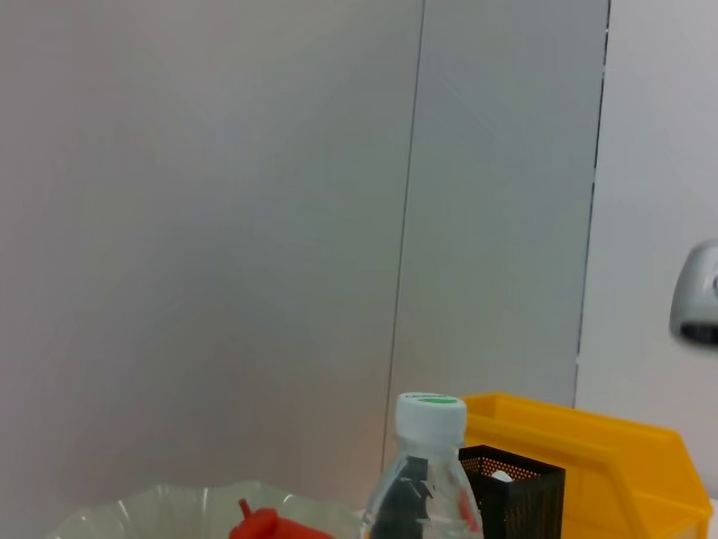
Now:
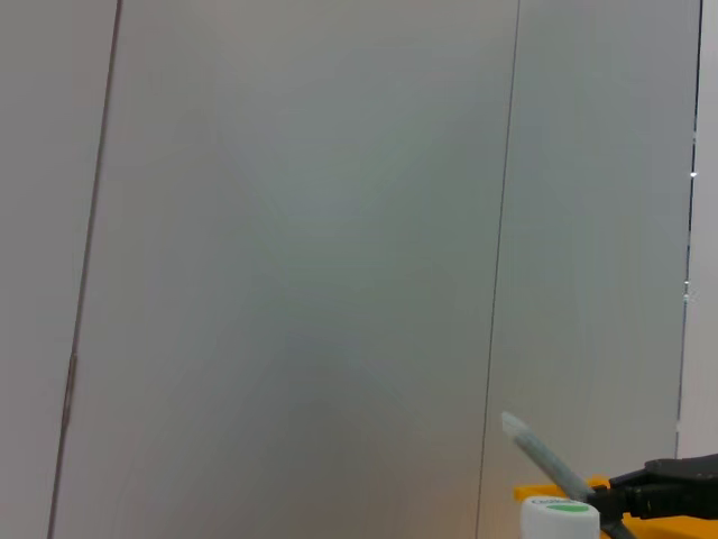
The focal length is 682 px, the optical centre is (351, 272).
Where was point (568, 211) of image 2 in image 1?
[477, 141]
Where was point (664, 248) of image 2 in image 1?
[570, 180]
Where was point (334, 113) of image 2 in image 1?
[238, 30]
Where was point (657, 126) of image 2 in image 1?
[568, 59]
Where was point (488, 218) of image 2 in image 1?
[398, 145]
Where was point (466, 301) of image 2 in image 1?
[375, 227]
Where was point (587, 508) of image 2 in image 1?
[455, 401]
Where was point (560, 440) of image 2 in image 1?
[465, 361]
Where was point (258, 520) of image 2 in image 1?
[164, 437]
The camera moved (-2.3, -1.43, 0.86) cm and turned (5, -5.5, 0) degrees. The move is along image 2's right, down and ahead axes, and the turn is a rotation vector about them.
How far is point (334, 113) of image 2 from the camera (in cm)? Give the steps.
Match in image 1: (238, 30)
Lens distortion: small
With the camera's turn undone = (238, 30) rotated by (-5, 5.5, 0) degrees = (307, 97)
Disparity in x = 307 − 334 = -27 px
Pixels from centre = 307 − 351 = -44 px
Depth = (focal length × move right − pixels from centre × move ahead) / disparity = (682 × (-2.3) − (-44) × 0.86) / (-27) = (-1568.6 − (-37.84)) / (-27) = -1530.76 / (-27) = 56.7 cm
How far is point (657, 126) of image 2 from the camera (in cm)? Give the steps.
Match in image 1: (568, 59)
Lens distortion: small
With the camera's turn undone = (568, 59) rotated by (-5, 5.5, 0) degrees = (637, 116)
Disparity in x = 637 − 657 = -20 px
Pixels from centre = 637 − 351 = 286 px
Depth = (focal length × move right − pixels from centre × move ahead) / disparity = (682 × (-2.3) − 286 × 0.86) / (-20) = (-1568.6 − 245.96) / (-20) = -1814.56 / (-20) = 90.7 cm
